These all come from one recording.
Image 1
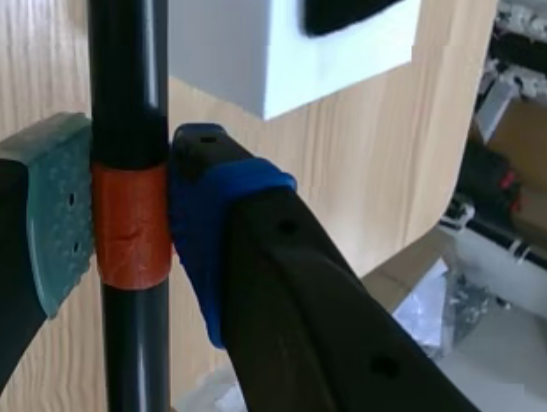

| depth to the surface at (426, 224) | 673 mm. |
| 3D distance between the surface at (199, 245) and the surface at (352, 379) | 44 mm. |
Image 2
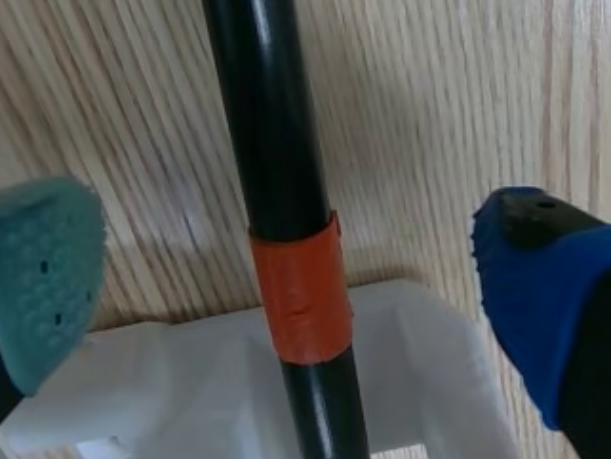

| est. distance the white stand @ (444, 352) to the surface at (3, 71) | 86 mm. |
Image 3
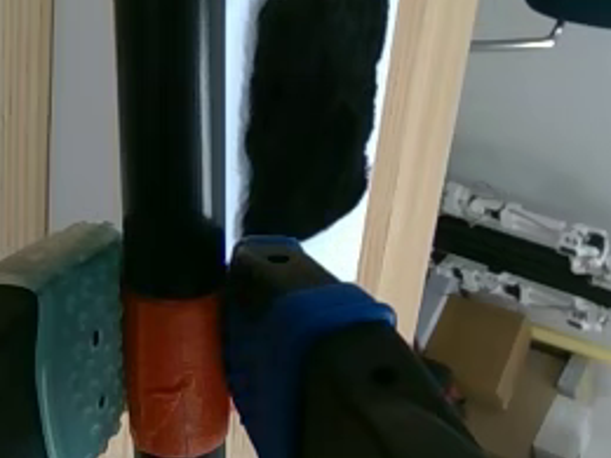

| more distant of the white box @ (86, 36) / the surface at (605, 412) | The surface at (605, 412). |
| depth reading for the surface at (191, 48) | 109 mm. |
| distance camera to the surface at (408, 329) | 689 mm. |
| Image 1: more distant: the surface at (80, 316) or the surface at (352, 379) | The surface at (80, 316). |
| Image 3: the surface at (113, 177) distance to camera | 319 mm. |
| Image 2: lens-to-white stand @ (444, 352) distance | 130 mm. |
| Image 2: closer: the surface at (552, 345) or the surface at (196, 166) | The surface at (552, 345). |
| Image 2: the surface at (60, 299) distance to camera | 119 mm. |
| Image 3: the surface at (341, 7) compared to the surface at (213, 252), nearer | The surface at (213, 252). |
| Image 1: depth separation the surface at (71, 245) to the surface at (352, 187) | 428 mm. |
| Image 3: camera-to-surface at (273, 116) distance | 306 mm. |
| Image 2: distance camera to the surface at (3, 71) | 118 mm. |
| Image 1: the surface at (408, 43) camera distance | 341 mm. |
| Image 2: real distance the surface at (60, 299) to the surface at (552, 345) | 74 mm. |
